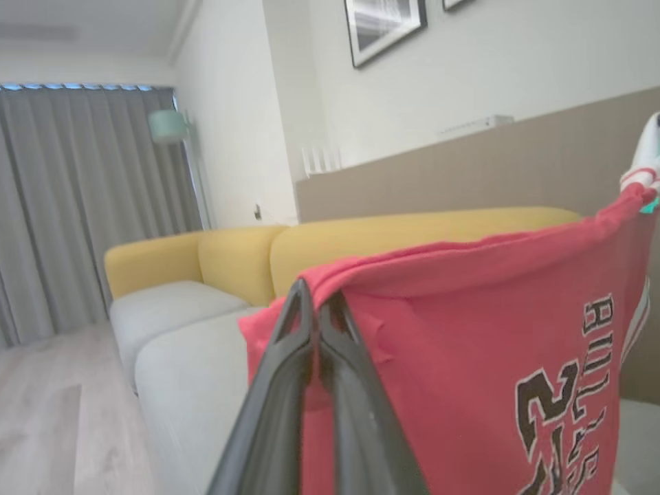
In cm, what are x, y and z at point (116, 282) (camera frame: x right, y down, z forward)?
(-146.3, 24.3, 220.8)

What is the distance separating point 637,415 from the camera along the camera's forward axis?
0.527 meters

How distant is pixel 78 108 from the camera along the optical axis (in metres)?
2.765

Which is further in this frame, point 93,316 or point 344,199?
point 93,316

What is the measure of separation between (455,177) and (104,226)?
3.013 meters

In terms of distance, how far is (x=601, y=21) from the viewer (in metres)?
0.856

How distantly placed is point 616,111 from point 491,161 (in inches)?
11.22

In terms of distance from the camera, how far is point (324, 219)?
5.376 ft

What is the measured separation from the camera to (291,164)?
177.8cm

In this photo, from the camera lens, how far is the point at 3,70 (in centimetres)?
243.8

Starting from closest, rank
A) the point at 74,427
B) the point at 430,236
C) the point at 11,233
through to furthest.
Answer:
the point at 430,236 < the point at 74,427 < the point at 11,233

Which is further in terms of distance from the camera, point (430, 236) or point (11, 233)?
point (11, 233)

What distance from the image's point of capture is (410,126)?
1.405 meters

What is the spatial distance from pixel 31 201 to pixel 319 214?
2556 mm

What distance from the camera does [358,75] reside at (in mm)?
1584

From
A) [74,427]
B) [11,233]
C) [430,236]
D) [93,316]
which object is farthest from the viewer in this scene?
[93,316]

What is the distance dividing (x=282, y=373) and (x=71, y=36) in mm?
3701

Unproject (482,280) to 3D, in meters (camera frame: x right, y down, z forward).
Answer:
(0.063, 0.014, 0.142)

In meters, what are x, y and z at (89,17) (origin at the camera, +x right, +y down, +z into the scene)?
(-1.828, -1.757, 2.452)

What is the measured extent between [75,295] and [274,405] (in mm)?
3482

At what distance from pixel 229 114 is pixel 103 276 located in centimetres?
187.8

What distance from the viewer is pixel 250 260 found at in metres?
1.639

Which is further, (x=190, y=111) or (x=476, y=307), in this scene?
(x=190, y=111)
